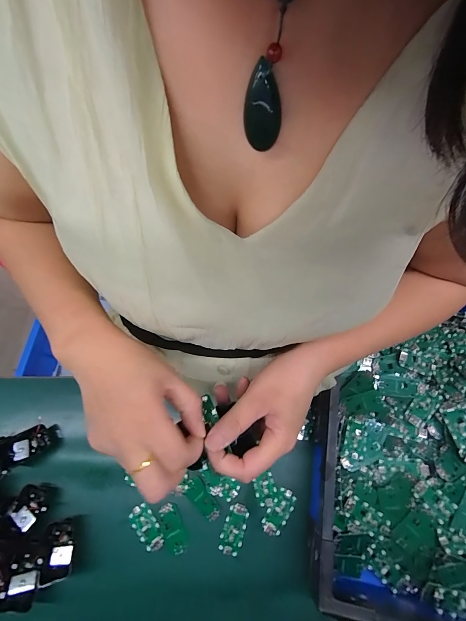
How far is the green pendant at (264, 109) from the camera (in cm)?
12.3
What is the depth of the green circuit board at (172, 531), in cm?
42.1
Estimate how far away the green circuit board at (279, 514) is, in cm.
43.2
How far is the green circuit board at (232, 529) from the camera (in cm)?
42.5
